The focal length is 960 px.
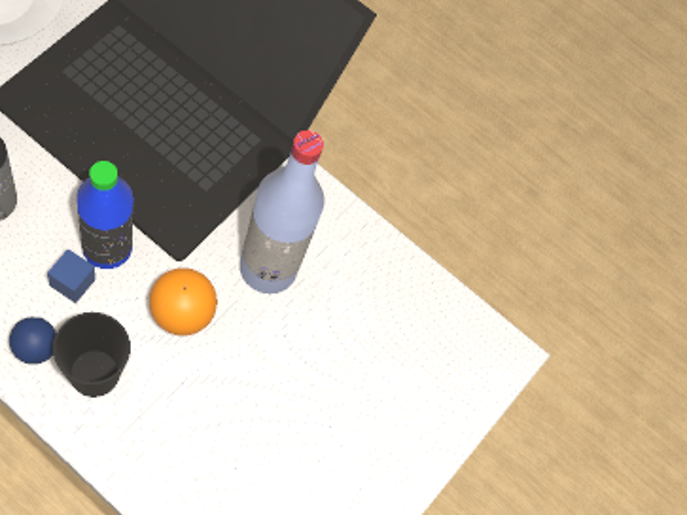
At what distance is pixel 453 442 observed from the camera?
3.889 ft

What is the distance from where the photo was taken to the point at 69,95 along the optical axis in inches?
49.87

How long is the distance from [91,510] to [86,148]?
0.922 meters

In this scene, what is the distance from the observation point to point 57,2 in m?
1.320

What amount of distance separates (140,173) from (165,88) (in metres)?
0.137

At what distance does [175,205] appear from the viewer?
123.0 cm

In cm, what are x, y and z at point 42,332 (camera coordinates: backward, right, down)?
(-107.9, -34.9, 8.6)

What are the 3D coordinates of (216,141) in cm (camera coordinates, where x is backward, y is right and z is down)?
(-128.2, -17.1, -15.6)

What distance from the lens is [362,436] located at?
3.819ft

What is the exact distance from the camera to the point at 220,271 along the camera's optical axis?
1.217 meters

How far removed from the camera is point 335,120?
238.3 centimetres

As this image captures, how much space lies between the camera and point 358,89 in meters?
2.434
